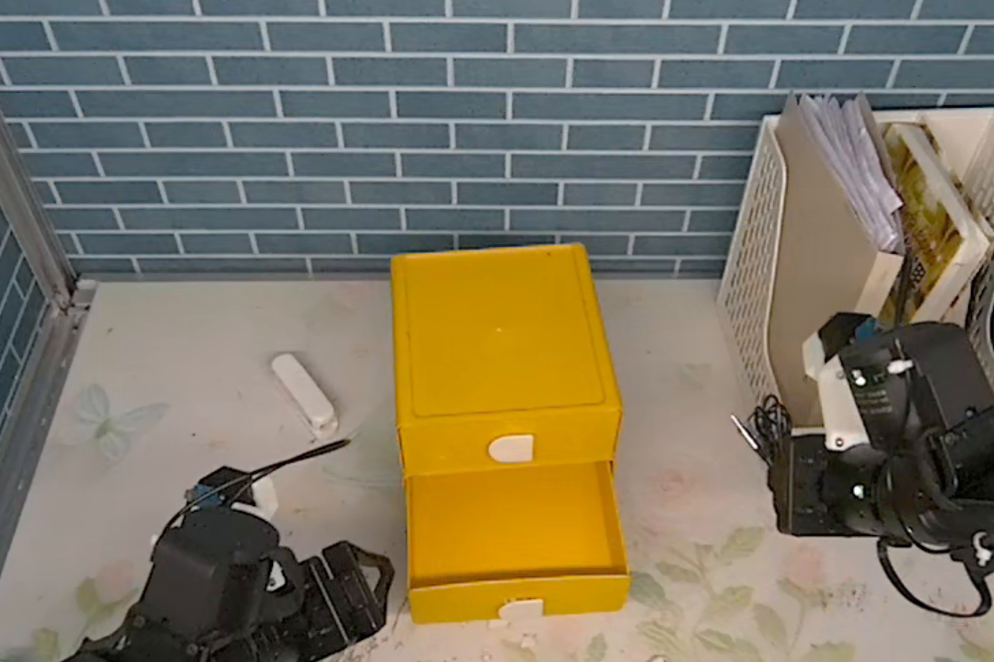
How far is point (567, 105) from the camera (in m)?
1.08
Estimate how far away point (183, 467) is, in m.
1.07
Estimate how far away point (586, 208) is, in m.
1.19
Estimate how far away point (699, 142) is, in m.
1.12
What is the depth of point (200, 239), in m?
1.23
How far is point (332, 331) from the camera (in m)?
1.19
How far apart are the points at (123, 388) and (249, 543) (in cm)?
61.8
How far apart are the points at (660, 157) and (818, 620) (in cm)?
52.7
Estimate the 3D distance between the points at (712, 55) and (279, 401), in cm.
58.9
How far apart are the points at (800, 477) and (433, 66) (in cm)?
61.6
